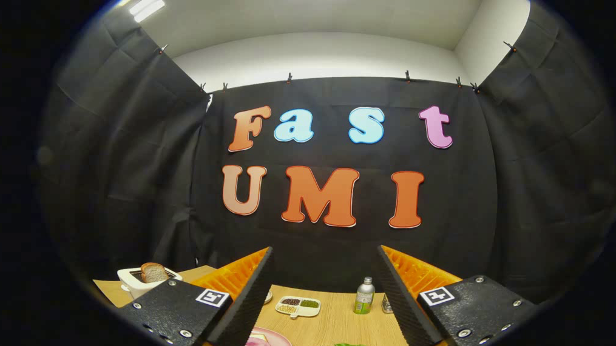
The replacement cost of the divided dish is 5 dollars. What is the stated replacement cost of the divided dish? The stated replacement cost of the divided dish is 5 dollars.
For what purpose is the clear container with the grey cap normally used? Holding liquids or seasonings
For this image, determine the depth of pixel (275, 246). Its depth is about 0.967 meters.
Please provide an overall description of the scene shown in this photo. A wide-angle view shows a light wooden table holding dishes of food and a small bottle, with two dark gripper fingers with orange inner surfaces reaching in from the bottom edge. Behind the table, black cloth hangs as a backdrop and carries large colourful letters. White walls and a ceiling are visible above the cloth.
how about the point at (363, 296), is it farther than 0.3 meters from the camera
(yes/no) Yes
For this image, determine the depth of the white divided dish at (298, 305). Approximately 0.599 meters.
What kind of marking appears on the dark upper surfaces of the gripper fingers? Each finger bears a square black-and-white marker.
